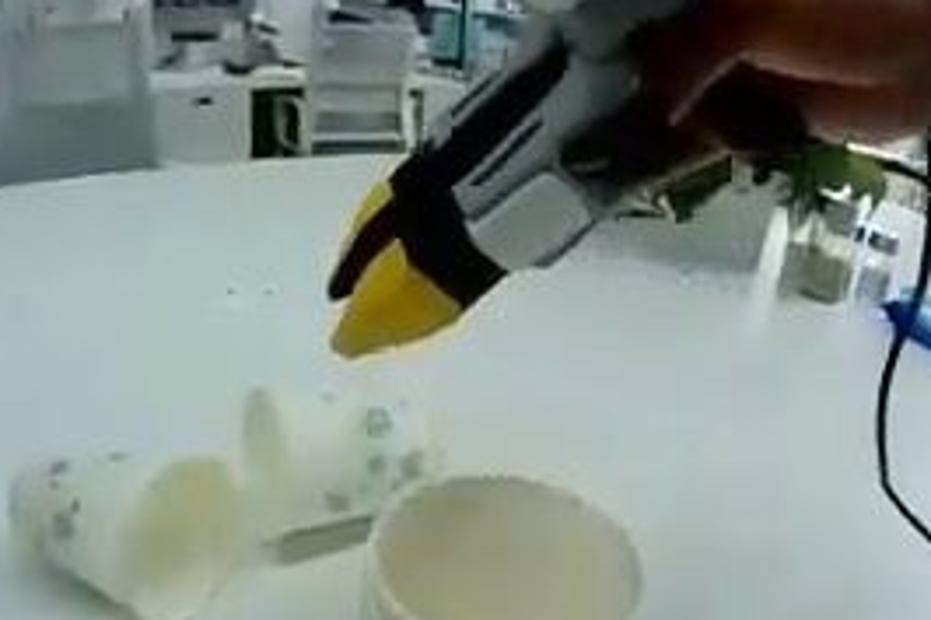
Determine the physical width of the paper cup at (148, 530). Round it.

0.06 metres.

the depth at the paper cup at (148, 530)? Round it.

0.28 metres.

